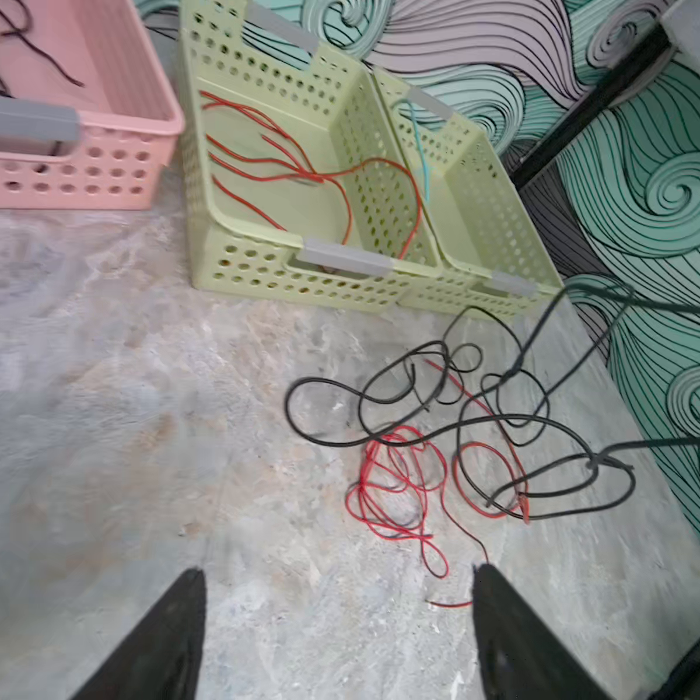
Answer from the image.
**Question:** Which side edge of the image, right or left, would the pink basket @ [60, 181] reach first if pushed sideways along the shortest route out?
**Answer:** left

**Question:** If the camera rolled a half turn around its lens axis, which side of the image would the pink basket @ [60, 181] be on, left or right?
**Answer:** right

